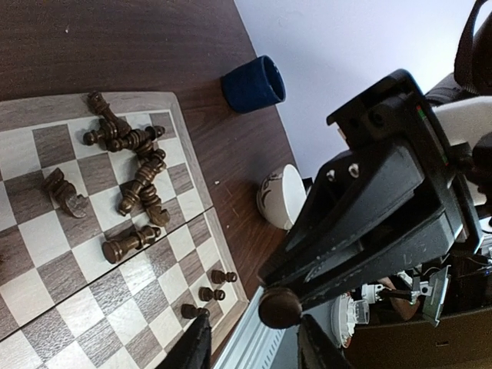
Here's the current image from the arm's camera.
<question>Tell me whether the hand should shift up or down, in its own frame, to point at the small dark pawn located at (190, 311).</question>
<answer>To aim directly at the small dark pawn located at (190, 311), the end effector must shift, in its own frame, down.</answer>
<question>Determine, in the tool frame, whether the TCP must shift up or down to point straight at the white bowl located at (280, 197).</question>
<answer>To aim directly at the white bowl located at (280, 197), the end effector must shift, in its own frame, down.</answer>
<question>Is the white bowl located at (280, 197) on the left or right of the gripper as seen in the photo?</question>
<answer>In this image, the white bowl located at (280, 197) sits on the gripper's right.</answer>
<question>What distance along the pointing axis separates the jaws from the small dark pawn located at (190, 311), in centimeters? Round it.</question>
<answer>Along the tool axis, the small dark pawn located at (190, 311) sits beyond the tool tip by 9 cm.</answer>
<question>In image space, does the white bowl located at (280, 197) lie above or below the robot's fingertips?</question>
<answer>The white bowl located at (280, 197) appears above the robot's fingertips in the image.</answer>
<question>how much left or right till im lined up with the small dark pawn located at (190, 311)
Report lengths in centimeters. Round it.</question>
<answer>For the fingers to line up with the small dark pawn located at (190, 311), the hand should shift 6 cm to the left.</answer>
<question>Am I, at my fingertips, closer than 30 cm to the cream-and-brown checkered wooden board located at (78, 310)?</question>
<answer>Yes.</answer>
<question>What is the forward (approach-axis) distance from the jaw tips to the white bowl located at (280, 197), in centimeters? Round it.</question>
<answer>The axial distance from the jaws to the white bowl located at (280, 197) is 30 cm.</answer>
